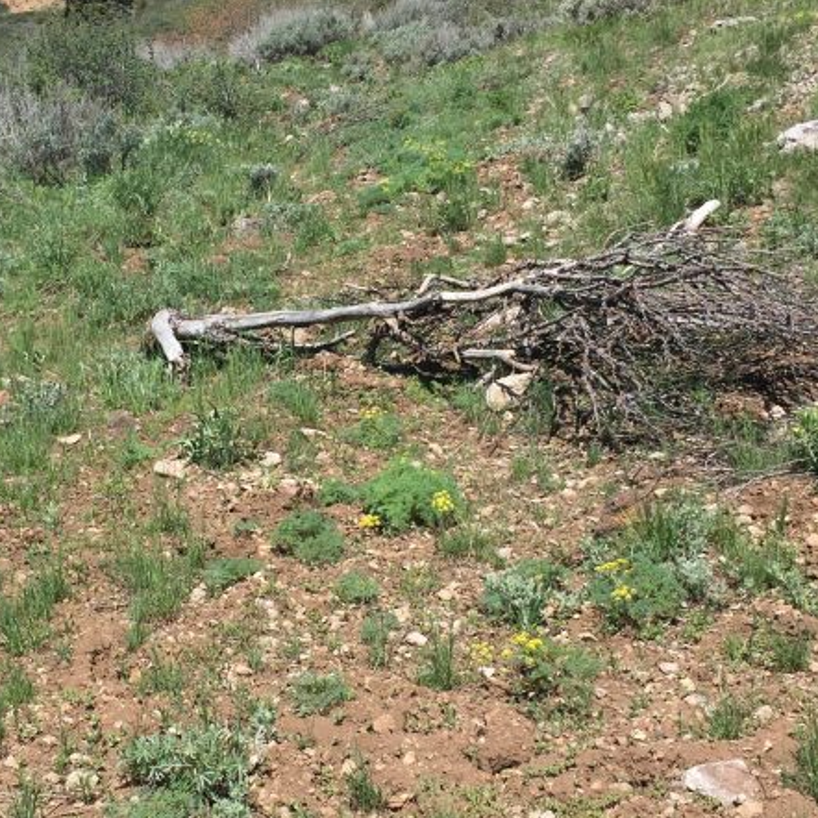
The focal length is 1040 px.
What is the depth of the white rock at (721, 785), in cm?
345.3
